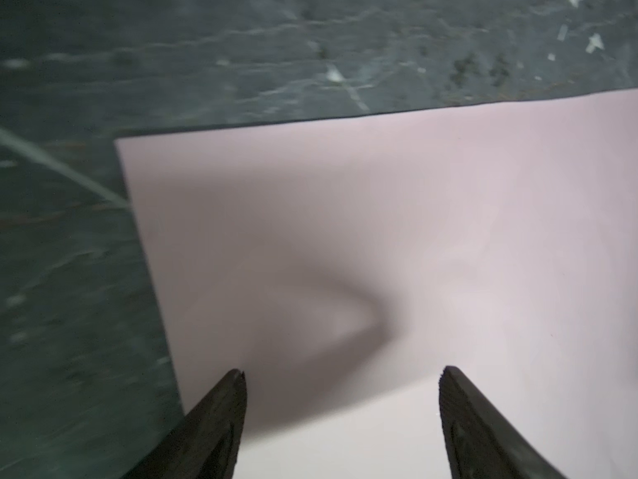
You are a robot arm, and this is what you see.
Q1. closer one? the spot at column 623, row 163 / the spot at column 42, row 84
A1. Going with the spot at column 42, row 84.

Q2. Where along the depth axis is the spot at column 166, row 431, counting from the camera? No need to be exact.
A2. Maybe 98 mm.

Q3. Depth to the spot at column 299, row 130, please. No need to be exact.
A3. 98 mm or so.

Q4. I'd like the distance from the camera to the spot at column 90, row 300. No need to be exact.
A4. It's roughly 90 mm from the lens.

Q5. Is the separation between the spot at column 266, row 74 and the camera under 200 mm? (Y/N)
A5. Y

